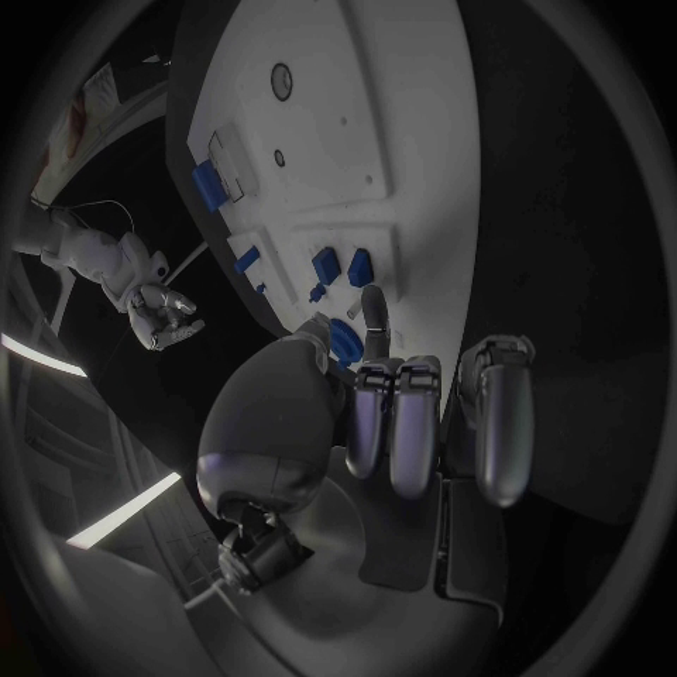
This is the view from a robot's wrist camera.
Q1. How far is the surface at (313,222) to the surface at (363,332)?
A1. around 113mm

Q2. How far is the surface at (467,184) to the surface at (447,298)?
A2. around 65mm

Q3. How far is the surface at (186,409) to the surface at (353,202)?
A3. around 1781mm

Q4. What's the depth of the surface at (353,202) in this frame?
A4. around 124mm

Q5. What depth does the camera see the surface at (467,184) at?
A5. around 71mm

